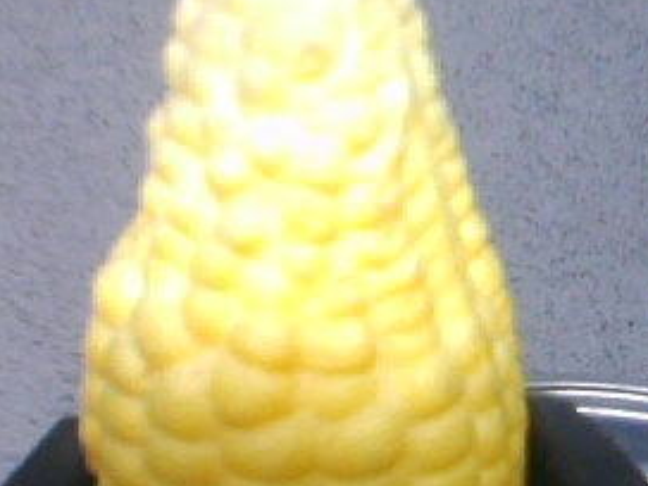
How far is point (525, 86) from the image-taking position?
0.46 m

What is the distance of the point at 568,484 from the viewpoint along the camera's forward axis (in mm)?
97

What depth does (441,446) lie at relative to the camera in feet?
0.30

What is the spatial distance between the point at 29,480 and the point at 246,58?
0.04 meters

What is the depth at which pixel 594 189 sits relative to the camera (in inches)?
16.88

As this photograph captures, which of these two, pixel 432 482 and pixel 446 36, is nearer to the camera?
pixel 432 482

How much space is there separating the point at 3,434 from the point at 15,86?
0.455 ft

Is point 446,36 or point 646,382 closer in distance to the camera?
point 646,382

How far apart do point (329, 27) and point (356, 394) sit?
1.06 inches

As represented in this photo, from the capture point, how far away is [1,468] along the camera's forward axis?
341 mm

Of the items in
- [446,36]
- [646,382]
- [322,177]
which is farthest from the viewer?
[446,36]

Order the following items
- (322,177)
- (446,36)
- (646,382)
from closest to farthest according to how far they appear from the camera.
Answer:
(322,177)
(646,382)
(446,36)

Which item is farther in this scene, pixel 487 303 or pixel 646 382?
pixel 646 382

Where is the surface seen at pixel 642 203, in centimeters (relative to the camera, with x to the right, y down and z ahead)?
(11.5, -1.4, 42.7)

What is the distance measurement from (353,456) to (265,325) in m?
0.01

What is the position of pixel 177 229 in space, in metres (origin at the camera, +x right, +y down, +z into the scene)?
(-0.011, -0.001, 0.090)

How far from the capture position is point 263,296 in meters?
0.09

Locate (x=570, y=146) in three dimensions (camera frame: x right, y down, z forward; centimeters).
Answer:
(9.2, -3.6, 44.0)

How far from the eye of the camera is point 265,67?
86mm

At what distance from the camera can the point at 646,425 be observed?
0.22 meters

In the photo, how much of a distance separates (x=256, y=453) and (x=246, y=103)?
2.6 centimetres

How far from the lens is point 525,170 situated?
43.1 centimetres
